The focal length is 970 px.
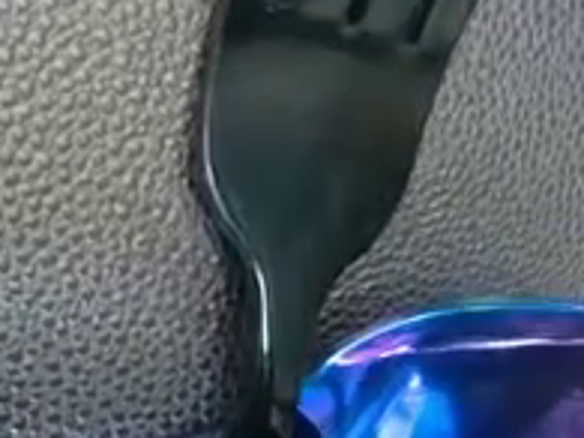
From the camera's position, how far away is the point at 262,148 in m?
0.103

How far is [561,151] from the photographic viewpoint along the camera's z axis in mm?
127

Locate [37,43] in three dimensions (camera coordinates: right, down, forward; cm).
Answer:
(-2.3, -1.5, 8.8)

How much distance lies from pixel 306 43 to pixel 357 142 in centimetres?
1.3

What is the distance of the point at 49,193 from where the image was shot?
9.2 cm

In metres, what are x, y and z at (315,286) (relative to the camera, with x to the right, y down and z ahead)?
(0.003, 0.008, 0.111)

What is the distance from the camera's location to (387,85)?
0.364 feet

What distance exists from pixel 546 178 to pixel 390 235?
0.024m

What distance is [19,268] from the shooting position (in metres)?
0.091

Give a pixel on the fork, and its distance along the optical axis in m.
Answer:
(318, 91), 0.106 m

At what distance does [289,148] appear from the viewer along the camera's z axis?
0.105 meters

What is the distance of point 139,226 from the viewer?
0.098 m

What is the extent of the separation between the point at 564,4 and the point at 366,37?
0.029 metres

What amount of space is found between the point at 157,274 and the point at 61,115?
0.75 inches

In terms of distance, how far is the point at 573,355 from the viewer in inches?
4.95
